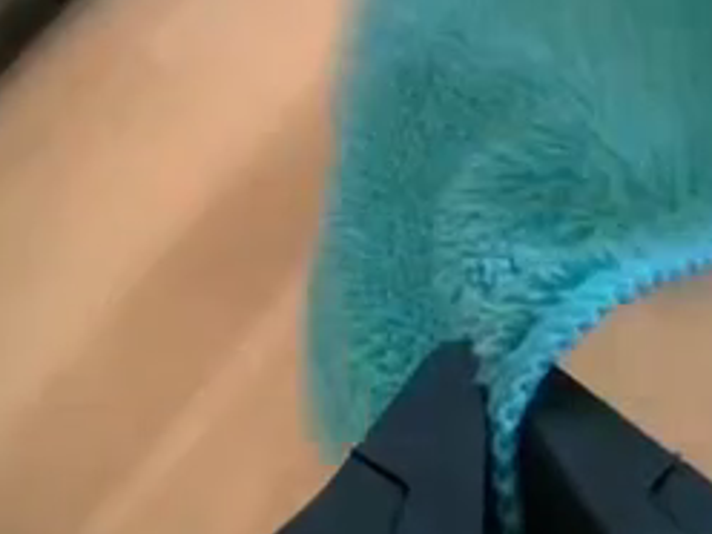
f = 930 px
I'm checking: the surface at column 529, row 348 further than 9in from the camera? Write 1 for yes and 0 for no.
0
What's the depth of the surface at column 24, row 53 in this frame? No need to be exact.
Estimated at 39cm.
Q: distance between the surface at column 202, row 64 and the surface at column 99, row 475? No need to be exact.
roughly 17cm
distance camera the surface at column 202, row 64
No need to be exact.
The camera is 39cm from the surface at column 202, row 64.
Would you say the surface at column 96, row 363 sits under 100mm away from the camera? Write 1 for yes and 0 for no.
0
